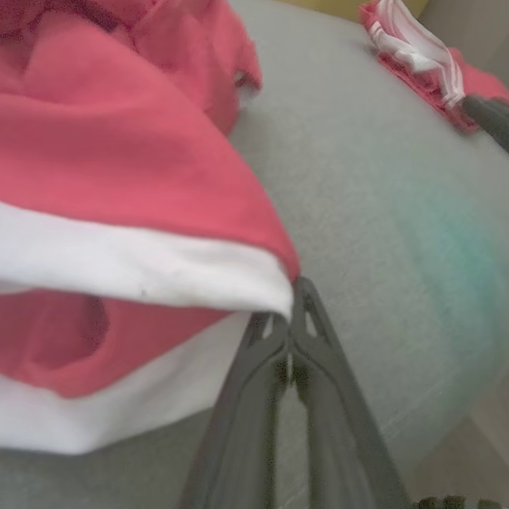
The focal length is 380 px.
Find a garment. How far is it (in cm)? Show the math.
Location: (427, 64)
Endpoints: (409, 84), (443, 44)
Span in the image = sqrt((443 - 409)^2 + (84 - 44)^2) = 52 px
Actual span ≈ 5.6 cm
Distance = focal length * actual span / span in the image = 380 * 5.6 / 52 = 40.9 cm
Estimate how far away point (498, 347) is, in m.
0.254
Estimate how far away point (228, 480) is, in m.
0.055
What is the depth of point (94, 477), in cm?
11.5
